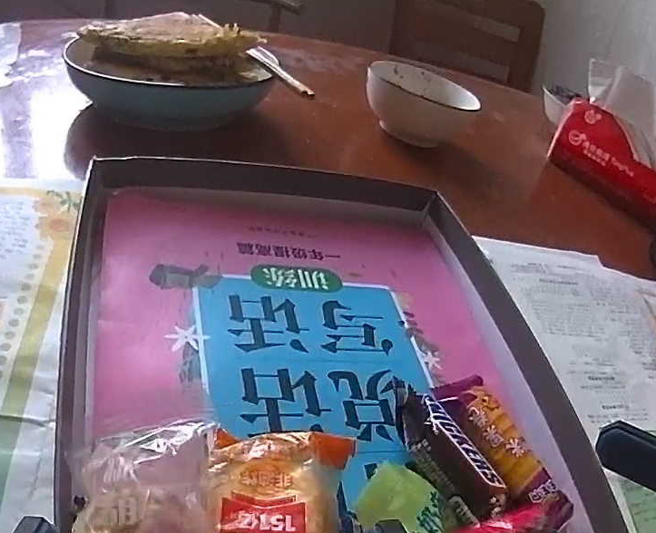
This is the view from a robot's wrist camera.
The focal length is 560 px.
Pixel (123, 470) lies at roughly 13.2 cm from the camera.
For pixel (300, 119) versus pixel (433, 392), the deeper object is pixel (300, 119).
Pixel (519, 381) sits 28.9 cm from the camera.
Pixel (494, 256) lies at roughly 42.2 cm from the camera.
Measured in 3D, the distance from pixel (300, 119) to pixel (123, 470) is 43.9 cm.
